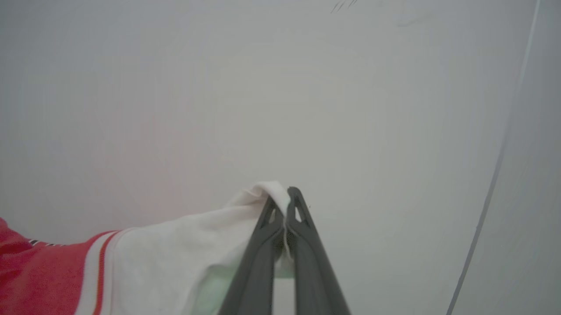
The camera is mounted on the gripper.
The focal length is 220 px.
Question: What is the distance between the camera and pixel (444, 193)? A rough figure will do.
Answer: 31 cm or so.

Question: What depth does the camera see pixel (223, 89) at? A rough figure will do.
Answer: About 31 cm.

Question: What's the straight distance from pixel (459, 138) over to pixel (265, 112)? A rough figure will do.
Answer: It's about 28 cm.

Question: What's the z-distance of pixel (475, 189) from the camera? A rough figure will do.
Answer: It's about 31 cm away.

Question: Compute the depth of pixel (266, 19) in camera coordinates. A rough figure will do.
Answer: Estimated at 31 cm.

